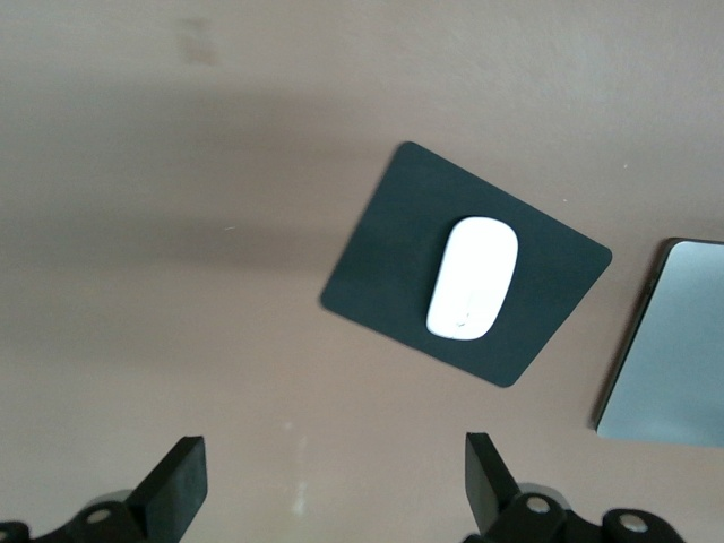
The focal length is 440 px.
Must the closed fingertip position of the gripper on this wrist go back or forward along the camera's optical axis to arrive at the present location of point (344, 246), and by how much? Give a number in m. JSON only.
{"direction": "forward", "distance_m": 0.212}

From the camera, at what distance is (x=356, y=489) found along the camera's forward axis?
0.492m

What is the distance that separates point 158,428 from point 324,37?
1.345 feet

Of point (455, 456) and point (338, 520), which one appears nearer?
point (455, 456)

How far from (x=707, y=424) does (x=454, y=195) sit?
0.361m

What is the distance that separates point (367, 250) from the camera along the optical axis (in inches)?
14.85

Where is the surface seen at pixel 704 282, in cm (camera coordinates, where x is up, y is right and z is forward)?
(-0.5, 29.4, 37.7)

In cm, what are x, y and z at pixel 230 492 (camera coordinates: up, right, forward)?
(-24.7, -15.5, 49.8)

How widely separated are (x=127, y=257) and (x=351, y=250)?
0.197 m

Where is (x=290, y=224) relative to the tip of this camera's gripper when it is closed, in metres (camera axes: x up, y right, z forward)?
(0.106, -0.053, 0.205)

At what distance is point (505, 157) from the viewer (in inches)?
13.55

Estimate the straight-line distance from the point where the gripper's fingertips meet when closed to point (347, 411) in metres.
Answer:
0.294

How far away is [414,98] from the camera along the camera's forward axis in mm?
328

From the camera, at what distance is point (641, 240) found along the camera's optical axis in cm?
37.0

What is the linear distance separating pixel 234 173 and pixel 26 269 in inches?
8.50

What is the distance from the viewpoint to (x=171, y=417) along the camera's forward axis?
0.455 meters

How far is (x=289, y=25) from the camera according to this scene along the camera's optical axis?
0.309 metres

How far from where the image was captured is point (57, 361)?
1.407 ft

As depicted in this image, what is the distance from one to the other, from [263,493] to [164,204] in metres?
0.341

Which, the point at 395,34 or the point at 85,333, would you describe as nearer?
the point at 395,34

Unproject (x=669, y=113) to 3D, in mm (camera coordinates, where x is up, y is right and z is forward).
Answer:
(123, 230, 329)

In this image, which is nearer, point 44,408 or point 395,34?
point 395,34

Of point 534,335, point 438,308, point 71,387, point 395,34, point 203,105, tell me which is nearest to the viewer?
point 395,34

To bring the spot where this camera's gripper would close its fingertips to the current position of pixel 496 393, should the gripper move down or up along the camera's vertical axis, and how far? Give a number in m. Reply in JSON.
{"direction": "down", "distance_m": 0.054}

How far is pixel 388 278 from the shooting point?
387mm

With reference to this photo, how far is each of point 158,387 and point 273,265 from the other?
0.185 meters

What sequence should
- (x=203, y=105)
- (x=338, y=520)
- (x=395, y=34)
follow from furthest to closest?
(x=338, y=520) → (x=203, y=105) → (x=395, y=34)
